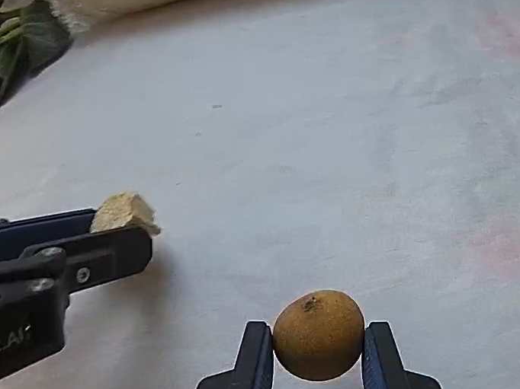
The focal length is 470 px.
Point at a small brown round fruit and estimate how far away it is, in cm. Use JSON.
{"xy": [318, 345], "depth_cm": 11.5}
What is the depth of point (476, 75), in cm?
20.4
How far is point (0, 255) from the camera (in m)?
0.15
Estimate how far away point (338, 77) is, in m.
0.23
